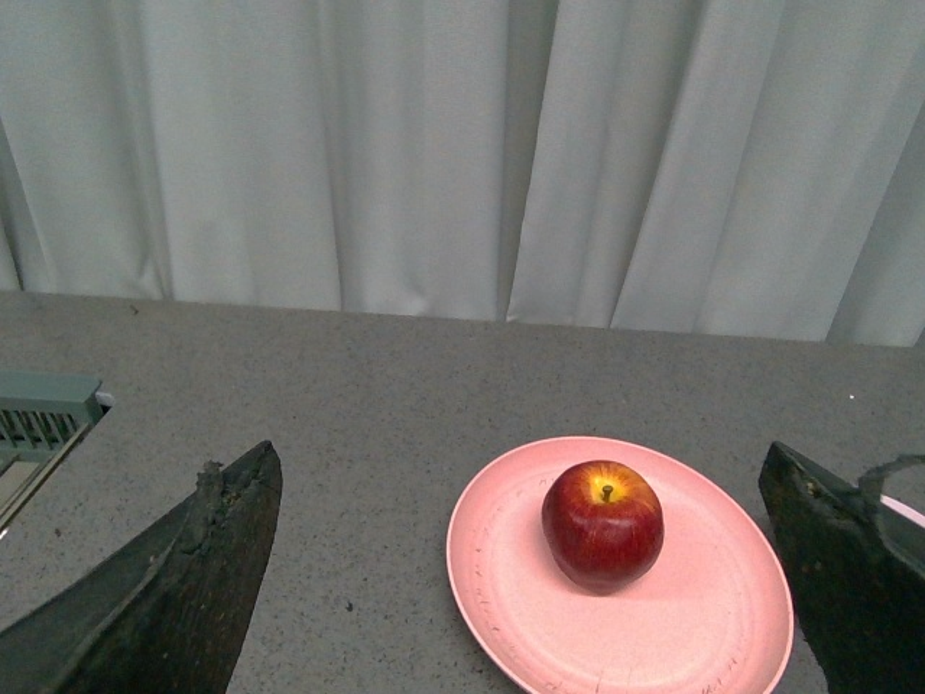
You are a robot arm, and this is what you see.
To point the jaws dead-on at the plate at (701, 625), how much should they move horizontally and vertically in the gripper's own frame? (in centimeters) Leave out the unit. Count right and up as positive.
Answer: +14.7, -27.2
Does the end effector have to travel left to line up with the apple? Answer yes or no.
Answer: no
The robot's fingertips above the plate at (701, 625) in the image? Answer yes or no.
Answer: yes
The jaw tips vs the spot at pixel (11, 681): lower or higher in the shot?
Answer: higher
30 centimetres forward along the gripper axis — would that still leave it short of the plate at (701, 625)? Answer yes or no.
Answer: no
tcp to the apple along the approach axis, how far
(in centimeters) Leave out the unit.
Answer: 18.2
